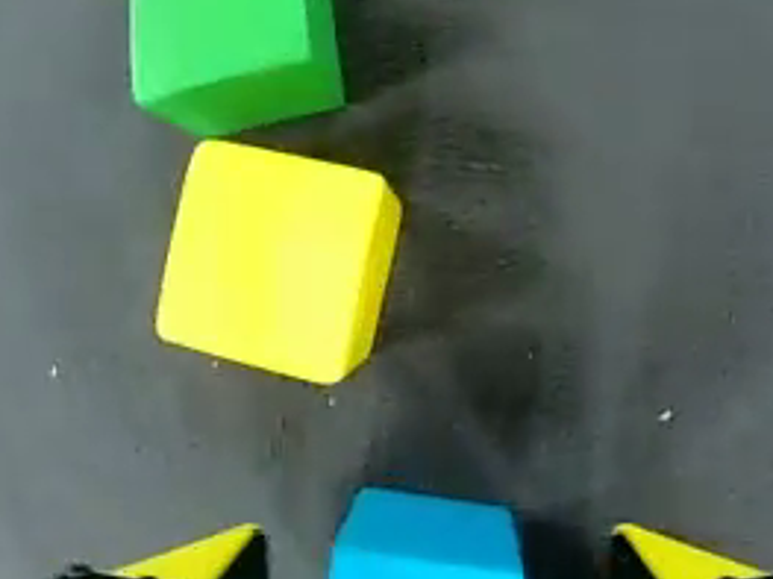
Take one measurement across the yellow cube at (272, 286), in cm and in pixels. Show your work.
Real span ≈ 3.0 cm
Edge pixels: (254, 365), (302, 159)
Apparent span = sqrt((302 - 254)^2 + (365 - 159)^2) = 212 px
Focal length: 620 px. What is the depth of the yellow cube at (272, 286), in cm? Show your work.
Distance = focal length * real span / apparent span = 620 * 3.0 / 212 = 8.8 cm
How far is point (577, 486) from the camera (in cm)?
11.5
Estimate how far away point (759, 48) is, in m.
0.110
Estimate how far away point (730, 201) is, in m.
0.112
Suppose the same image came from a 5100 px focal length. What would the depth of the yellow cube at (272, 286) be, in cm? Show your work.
Distance = focal length * real span / apparent span = 5100 * 3.0 / 212 = 72.2 cm
